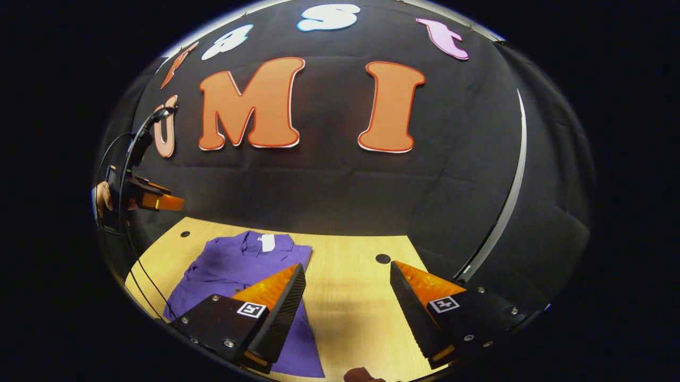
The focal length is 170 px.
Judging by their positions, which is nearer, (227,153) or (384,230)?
(227,153)

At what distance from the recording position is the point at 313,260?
500 mm

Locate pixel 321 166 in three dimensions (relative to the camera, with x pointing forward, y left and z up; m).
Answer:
(0.463, 0.056, 0.095)

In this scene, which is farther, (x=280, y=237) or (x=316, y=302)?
(x=280, y=237)

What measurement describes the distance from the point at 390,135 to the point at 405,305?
43.0 cm

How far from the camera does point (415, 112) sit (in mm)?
372

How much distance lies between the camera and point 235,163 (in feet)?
1.431

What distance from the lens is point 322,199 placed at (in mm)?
538

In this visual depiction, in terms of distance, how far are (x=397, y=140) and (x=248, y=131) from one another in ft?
1.333

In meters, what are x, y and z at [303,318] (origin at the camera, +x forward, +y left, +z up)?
(0.280, 0.087, -0.313)

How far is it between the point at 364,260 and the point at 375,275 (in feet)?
0.255

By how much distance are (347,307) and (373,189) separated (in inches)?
15.47

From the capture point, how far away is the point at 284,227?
615 millimetres

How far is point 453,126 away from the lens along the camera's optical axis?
1.272 ft

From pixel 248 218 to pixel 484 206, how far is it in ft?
3.184

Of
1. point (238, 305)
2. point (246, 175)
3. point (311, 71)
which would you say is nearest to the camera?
point (238, 305)

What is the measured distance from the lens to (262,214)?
1.879 ft

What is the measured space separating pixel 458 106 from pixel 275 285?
0.605 m

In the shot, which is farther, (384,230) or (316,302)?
(384,230)

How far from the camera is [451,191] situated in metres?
0.512

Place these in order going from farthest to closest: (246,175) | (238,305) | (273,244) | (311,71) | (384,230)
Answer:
(384,230), (273,244), (246,175), (311,71), (238,305)

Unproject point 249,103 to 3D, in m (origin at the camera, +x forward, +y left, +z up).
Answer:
(0.330, 0.241, 0.276)

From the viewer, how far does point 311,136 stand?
0.407 metres
